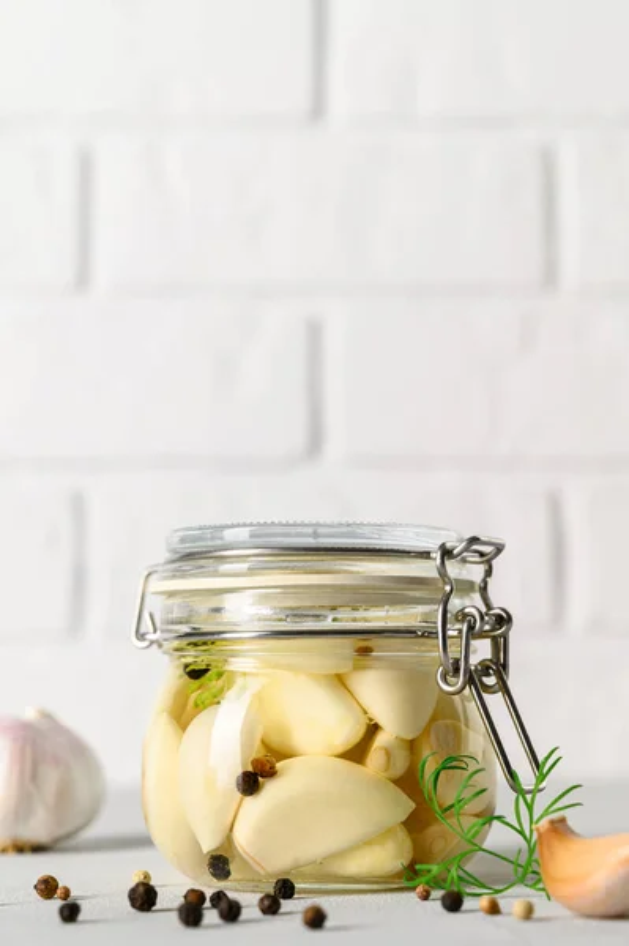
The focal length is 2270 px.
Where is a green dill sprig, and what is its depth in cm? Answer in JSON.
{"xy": [476, 826], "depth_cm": 58.9}
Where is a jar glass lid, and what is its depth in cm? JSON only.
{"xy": [308, 538], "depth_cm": 60.6}
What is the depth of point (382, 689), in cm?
58.5
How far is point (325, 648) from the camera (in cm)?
59.3
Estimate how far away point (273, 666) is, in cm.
59.5
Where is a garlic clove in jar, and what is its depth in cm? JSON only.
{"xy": [316, 812], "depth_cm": 57.5}
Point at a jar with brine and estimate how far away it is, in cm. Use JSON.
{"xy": [319, 700], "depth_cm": 58.0}
